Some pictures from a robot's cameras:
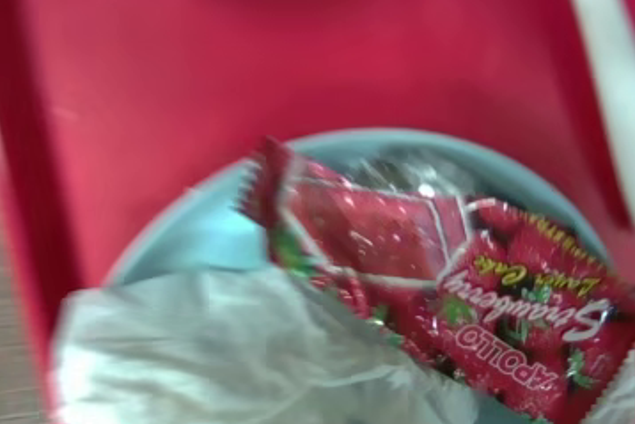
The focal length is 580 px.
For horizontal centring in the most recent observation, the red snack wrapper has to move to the left.
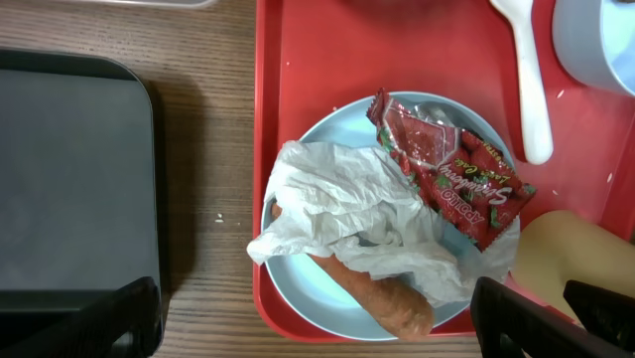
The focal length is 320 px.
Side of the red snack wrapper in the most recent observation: right.
